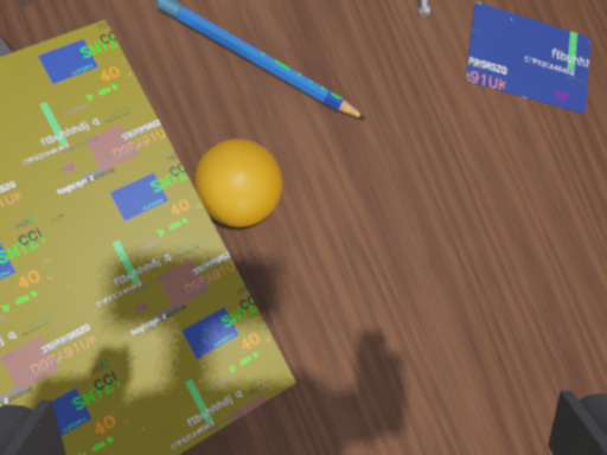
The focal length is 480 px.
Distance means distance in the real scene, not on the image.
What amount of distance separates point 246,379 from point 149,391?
0.133 feet

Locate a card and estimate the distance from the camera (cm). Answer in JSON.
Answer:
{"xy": [528, 58], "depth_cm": 30.9}

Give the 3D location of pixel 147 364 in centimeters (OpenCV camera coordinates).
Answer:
(-6.6, 5.8, 20.5)

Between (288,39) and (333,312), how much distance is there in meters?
0.156

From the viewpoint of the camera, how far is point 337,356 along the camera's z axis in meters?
0.259

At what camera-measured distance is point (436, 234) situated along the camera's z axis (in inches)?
11.05

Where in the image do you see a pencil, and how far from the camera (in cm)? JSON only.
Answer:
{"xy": [256, 56], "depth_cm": 26.2}

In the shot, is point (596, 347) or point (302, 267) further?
point (596, 347)

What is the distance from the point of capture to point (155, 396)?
0.671ft

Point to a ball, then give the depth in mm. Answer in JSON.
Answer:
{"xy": [238, 183], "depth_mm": 216}

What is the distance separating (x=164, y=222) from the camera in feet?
0.702

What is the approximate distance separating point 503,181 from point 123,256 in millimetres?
221

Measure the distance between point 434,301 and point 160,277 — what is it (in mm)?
152

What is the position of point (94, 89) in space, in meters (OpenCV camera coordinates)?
(-0.093, -0.061, 0.215)

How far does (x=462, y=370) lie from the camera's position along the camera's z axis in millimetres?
274

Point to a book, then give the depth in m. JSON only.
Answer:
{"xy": [115, 264], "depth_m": 0.208}

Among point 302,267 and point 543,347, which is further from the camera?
point 543,347

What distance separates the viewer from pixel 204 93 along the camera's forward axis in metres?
0.261

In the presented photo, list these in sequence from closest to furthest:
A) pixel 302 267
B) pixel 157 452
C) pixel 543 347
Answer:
pixel 157 452
pixel 302 267
pixel 543 347

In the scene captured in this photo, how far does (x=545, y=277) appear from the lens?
0.293 m

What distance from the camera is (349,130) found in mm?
277
